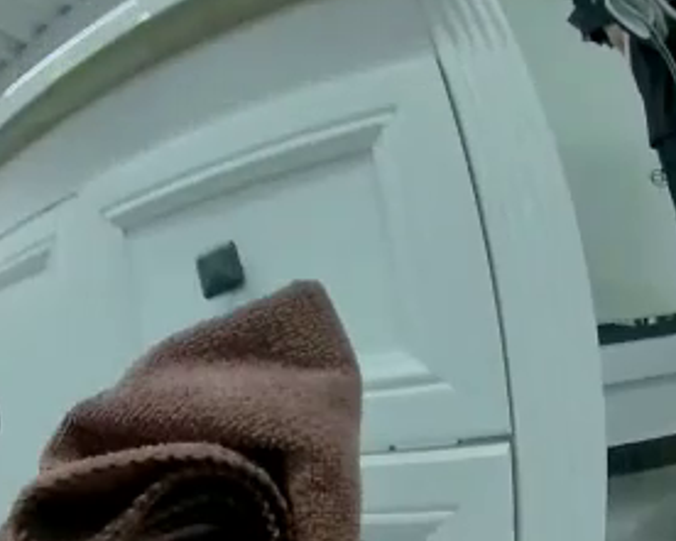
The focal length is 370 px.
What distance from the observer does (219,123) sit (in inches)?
9.84

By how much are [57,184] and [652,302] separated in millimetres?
1606

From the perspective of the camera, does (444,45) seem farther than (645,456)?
No

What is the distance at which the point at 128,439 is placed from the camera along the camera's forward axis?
0.235 feet

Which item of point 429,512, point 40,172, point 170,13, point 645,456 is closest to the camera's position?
point 429,512

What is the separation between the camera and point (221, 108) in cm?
25.7

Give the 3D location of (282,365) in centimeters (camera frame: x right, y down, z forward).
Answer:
(-1.3, 2.2, 8.4)

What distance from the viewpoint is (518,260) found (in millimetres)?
192

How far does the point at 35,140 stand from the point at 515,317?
1.505ft

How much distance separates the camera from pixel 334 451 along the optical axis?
7.8 centimetres

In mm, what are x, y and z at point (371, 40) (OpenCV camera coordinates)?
(23, -155, 237)

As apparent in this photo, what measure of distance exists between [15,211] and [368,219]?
0.359m

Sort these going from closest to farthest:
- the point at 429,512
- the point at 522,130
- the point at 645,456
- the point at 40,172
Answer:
the point at 429,512
the point at 522,130
the point at 40,172
the point at 645,456

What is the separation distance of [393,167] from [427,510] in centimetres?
19.7

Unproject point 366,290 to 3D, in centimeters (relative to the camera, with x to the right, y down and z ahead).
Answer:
(1.6, 1.1, 21.3)

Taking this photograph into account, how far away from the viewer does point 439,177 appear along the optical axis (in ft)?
0.689

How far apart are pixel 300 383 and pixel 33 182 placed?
0.390m

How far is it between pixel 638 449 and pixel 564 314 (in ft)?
4.123

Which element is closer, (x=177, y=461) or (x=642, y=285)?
(x=177, y=461)

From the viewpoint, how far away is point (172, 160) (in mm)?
255

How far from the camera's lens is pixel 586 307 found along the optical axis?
179 mm

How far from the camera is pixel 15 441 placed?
0.876 ft

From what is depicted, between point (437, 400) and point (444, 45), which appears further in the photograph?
point (444, 45)
